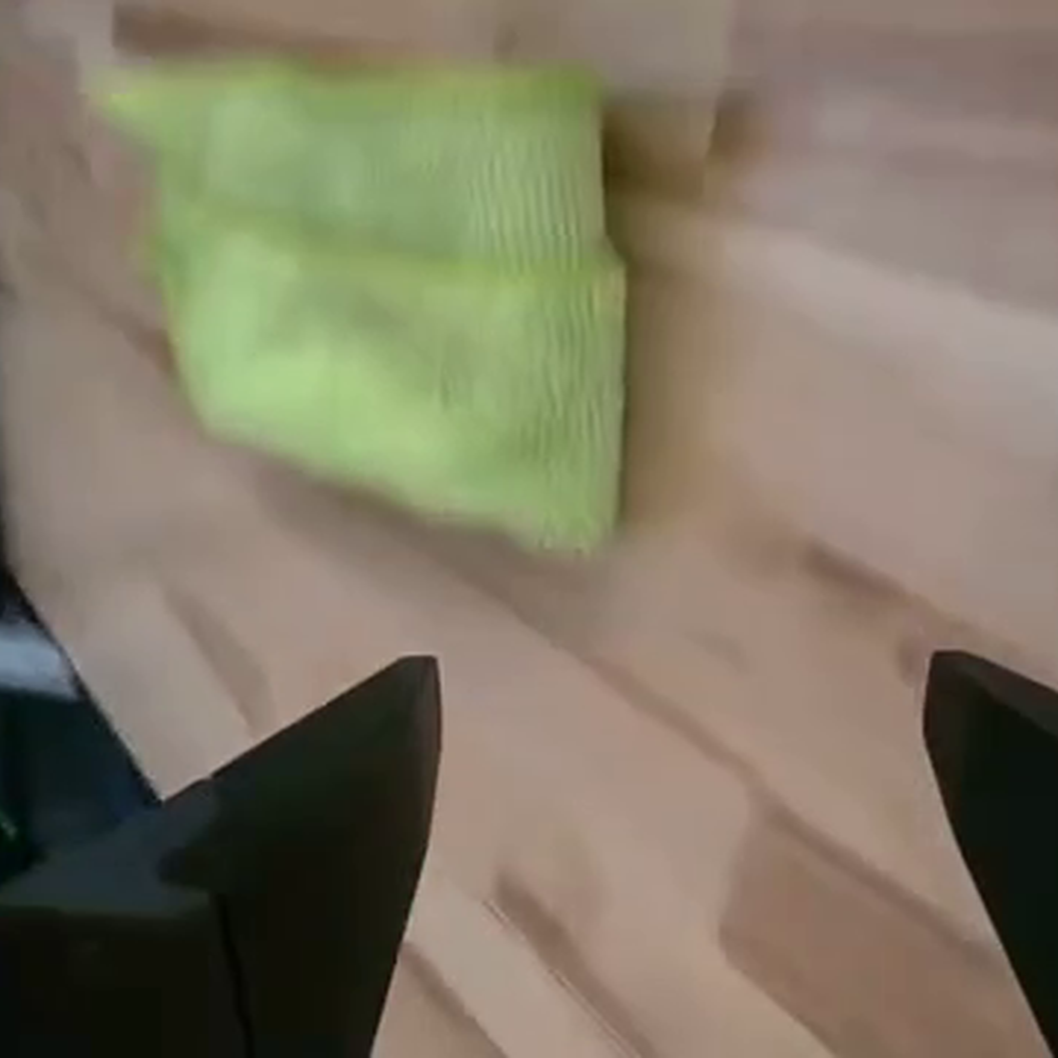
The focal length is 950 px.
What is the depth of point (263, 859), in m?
0.063
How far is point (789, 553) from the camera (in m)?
0.158
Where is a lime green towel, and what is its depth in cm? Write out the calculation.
Position in the image: (386, 263)
Opposite edges: (361, 72), (361, 486)
Span in the image = 486 - 72 = 414 px
True span: about 8.4 cm
Depth = focal length * true span / span in the image = 950 * 8.4 / 414 = 19.3 cm
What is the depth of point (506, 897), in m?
0.240
